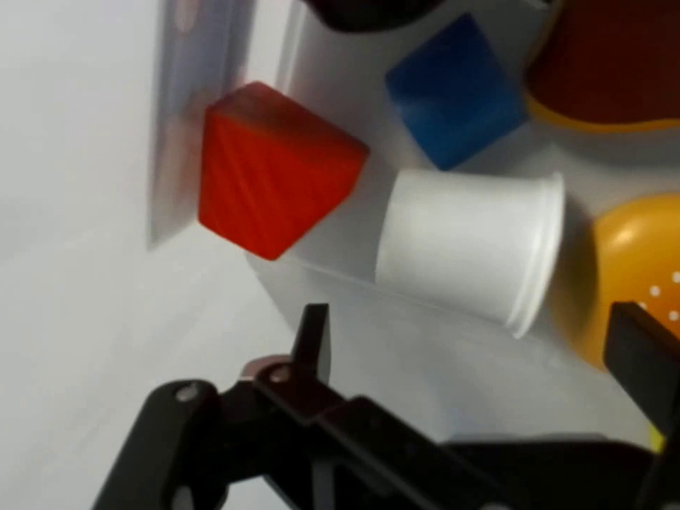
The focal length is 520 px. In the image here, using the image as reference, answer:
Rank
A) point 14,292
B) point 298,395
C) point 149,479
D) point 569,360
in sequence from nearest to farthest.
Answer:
1. point 149,479
2. point 298,395
3. point 569,360
4. point 14,292

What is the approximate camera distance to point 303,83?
0.16m

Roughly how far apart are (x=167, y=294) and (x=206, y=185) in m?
0.09

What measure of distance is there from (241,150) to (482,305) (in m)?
0.08

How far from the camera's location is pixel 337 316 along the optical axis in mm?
208

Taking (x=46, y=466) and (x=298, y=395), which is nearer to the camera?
(x=298, y=395)

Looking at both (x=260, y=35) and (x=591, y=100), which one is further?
(x=260, y=35)

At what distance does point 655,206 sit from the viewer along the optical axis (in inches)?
6.08

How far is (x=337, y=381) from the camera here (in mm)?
224

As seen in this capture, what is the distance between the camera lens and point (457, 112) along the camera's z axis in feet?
0.47

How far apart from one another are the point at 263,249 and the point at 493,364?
0.11m

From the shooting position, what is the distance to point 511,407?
214 millimetres

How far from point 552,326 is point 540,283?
64 mm

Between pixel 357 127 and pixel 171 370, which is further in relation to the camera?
pixel 171 370

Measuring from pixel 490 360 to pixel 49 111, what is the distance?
185mm

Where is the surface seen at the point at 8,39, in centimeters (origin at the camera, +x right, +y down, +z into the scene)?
(-10.8, -7.0, 17.8)

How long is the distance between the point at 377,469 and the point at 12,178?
0.19 m

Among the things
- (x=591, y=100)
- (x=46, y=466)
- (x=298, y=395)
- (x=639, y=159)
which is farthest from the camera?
(x=46, y=466)

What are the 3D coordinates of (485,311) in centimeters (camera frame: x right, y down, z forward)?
(4.2, 1.6, 14.6)

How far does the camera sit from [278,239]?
142 millimetres

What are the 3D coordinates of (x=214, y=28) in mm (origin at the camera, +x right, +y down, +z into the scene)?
(-30, -54, 126)

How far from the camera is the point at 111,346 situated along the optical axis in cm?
23.8

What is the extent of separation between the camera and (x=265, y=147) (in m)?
0.13
